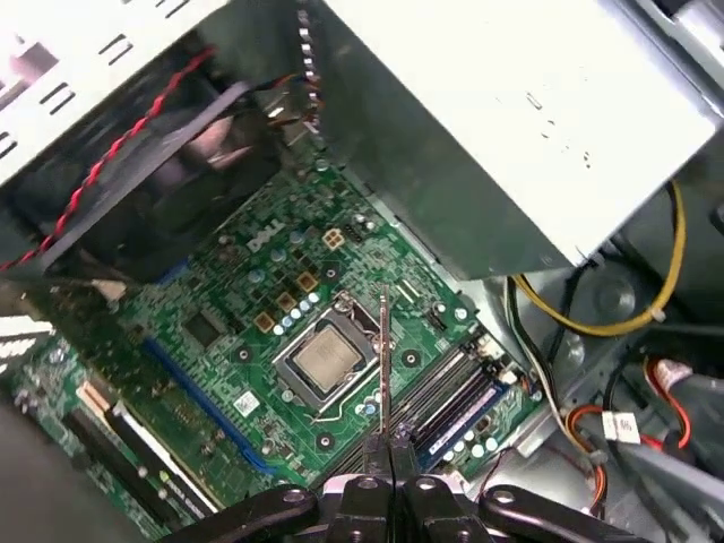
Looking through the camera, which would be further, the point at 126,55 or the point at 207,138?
the point at 207,138

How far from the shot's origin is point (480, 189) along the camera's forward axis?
0.17 m

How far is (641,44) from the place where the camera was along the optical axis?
155mm

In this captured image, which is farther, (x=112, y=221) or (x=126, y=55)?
(x=112, y=221)

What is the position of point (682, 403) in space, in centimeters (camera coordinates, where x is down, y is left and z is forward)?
(7.3, -18.7, 25.7)

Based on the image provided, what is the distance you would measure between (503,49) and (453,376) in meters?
0.19

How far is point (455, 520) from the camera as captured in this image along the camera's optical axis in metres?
0.09

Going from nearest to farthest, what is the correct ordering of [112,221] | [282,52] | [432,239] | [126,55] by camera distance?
[126,55]
[112,221]
[282,52]
[432,239]

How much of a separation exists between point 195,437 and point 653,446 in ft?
0.78

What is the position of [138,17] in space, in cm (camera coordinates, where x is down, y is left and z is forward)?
(-7.8, 6.6, 13.2)

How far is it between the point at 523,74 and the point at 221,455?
0.23 meters

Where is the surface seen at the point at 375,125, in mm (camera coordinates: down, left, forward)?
(-69, -7, 203)

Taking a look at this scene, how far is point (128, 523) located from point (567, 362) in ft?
0.99

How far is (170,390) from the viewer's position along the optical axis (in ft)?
0.82

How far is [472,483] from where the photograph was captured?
11.55 inches

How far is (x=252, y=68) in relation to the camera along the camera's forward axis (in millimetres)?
202

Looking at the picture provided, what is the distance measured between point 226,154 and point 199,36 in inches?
1.76

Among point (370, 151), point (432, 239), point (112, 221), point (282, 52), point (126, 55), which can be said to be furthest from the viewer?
point (432, 239)

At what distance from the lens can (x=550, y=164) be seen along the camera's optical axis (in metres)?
0.15

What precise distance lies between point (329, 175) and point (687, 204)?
19.9cm

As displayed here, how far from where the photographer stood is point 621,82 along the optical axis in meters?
0.15

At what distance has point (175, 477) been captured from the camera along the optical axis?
208 millimetres

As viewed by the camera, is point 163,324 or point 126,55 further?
point 163,324
